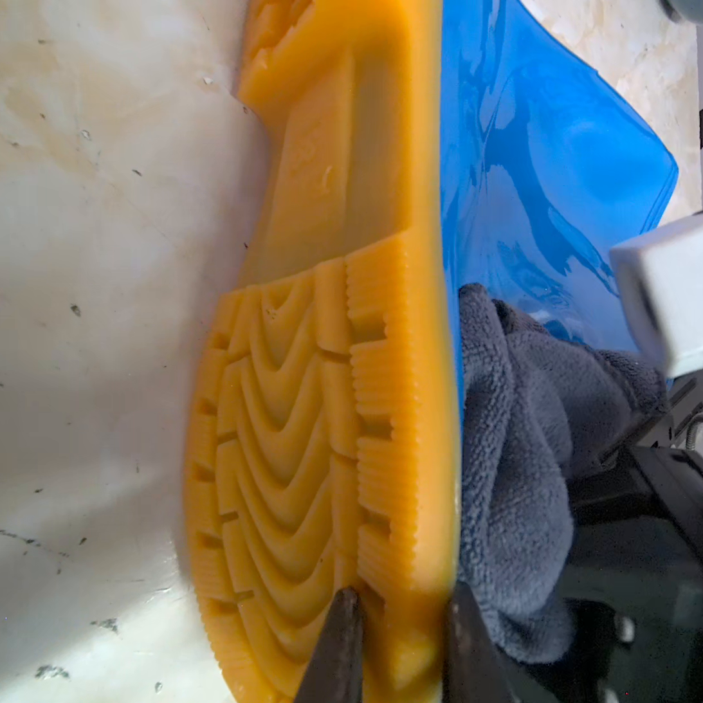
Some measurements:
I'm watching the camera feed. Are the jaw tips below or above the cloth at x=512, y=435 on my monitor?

Below

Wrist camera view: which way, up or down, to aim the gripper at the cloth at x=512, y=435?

Up

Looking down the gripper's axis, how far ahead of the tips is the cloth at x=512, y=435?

27 mm

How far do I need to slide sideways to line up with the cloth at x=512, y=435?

30 mm right

